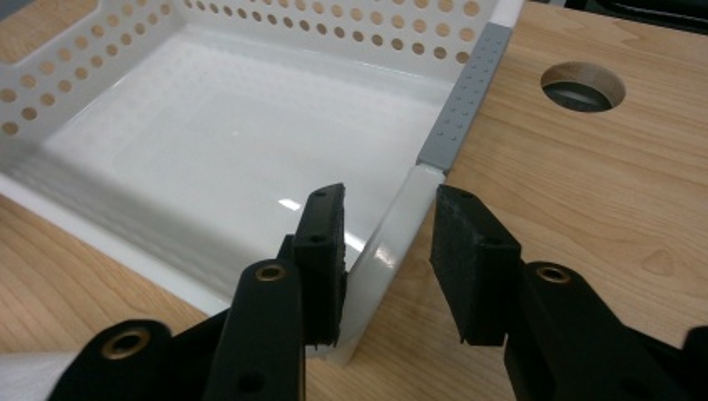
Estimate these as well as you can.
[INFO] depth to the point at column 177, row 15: 30.7 centimetres
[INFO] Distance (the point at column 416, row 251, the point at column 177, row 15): 28.7 centimetres
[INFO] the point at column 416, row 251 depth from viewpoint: 18.4 centimetres
